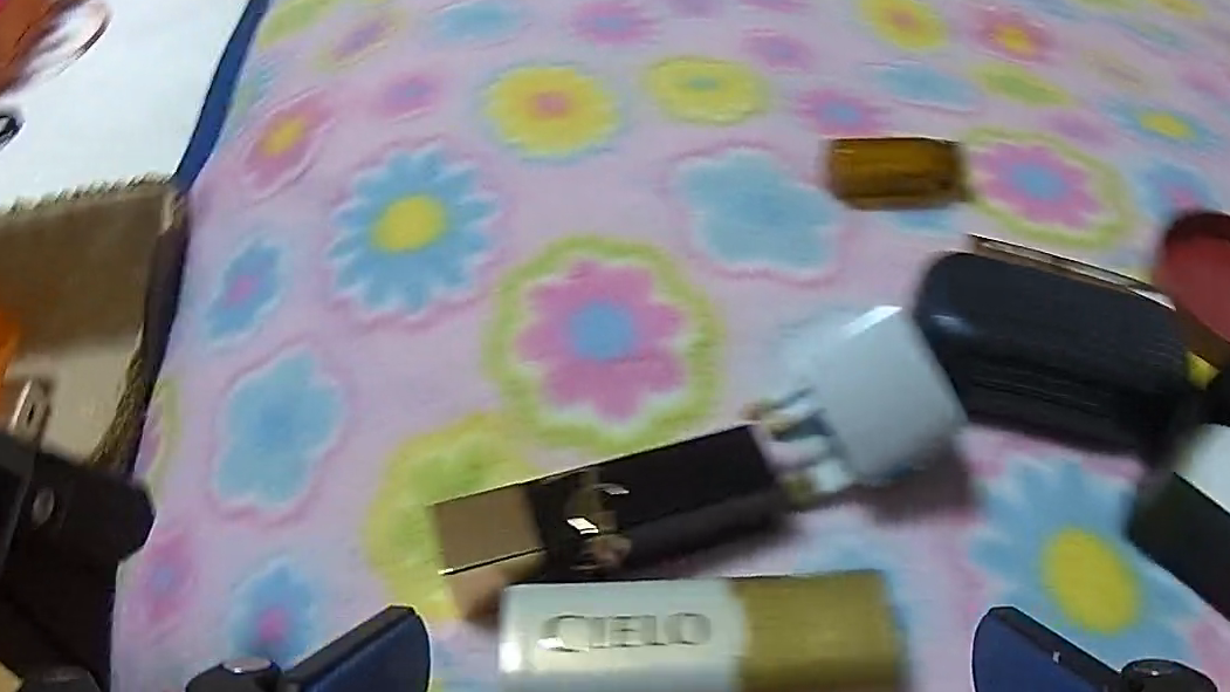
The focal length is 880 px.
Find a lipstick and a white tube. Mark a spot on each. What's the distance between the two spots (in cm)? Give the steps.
Lipstick: pixel (611, 512), depth ≈ 19.3 cm
White tube: pixel (706, 648), depth ≈ 17.2 cm
Offset across the image ≈ 3.3 cm
Depth offset = 19.3 - 17.2 = 2.1 cm
Total distance = √(offset across the image² + depth offset²) = √(3.3² + 2.1²) = 3.9 cm
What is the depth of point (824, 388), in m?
0.202
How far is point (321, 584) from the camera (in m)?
0.199
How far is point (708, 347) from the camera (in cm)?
24.8
